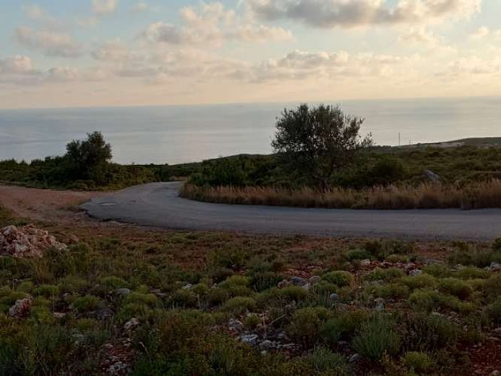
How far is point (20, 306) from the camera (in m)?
6.633
